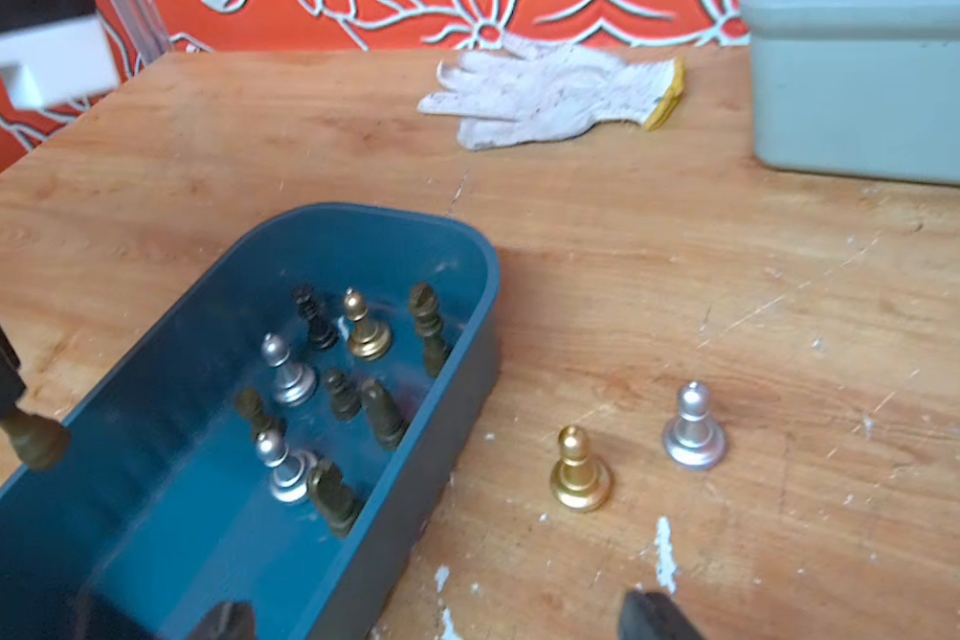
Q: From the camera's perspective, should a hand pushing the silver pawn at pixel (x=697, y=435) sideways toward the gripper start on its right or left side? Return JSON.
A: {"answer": "right"}
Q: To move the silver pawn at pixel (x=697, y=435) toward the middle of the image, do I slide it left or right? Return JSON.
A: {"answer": "left"}
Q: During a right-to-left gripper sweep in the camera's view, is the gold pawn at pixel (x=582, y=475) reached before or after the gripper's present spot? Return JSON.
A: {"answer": "before"}
